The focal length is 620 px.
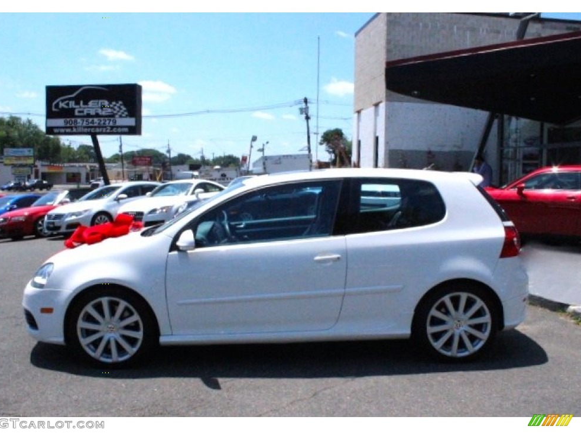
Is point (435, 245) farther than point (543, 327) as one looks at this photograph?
No

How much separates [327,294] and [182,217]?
1.40m

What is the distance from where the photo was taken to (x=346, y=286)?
5.04m

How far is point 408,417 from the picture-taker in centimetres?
416

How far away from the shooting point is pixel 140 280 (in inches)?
196

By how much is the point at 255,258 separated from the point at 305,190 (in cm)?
78

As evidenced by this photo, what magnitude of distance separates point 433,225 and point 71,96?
2552 centimetres

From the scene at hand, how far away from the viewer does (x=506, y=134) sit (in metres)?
24.1

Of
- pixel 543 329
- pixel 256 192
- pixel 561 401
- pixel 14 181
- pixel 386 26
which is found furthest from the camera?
pixel 14 181

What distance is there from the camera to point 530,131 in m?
22.8

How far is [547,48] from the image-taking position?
1255 cm

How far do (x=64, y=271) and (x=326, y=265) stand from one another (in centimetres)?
217

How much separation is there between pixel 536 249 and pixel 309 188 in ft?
22.9

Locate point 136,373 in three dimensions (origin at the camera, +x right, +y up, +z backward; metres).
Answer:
(-1.25, -1.27, -5.01)

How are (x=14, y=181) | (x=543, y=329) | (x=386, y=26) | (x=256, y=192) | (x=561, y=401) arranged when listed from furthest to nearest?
(x=14, y=181), (x=386, y=26), (x=543, y=329), (x=256, y=192), (x=561, y=401)

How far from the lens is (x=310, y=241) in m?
5.07

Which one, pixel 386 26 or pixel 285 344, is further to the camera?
pixel 386 26

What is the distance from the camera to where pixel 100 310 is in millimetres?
5073

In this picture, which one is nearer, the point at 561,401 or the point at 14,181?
the point at 561,401

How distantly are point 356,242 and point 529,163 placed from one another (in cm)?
1945

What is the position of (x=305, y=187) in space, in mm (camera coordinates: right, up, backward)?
(133, 261, -5328)

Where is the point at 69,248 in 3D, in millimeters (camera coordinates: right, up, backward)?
(-2099, -286, -5836)

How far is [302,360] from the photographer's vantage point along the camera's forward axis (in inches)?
211
